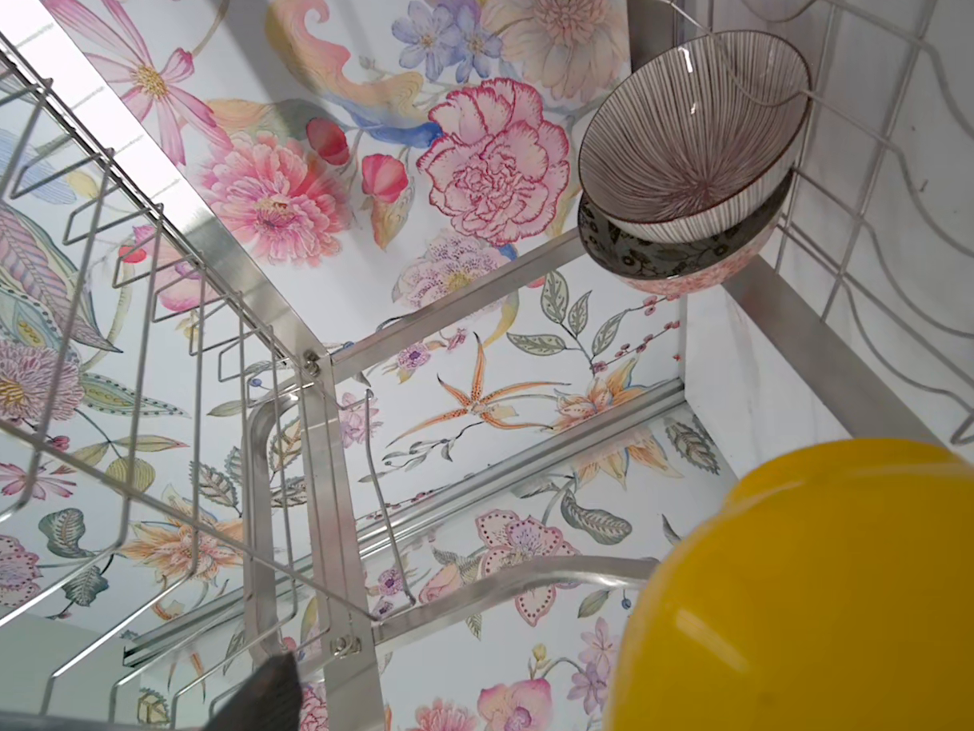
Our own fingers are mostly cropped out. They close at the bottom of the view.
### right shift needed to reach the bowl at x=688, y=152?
yes

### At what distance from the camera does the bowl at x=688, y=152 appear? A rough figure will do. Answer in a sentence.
In this image, the depth of the bowl at x=688, y=152 is roughly 306 millimeters.

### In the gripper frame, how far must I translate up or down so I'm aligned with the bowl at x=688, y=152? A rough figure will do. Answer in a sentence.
The end-effector-frame vertical offset from the gripper line to the bowl at x=688, y=152 comes out to 62 millimeters up.

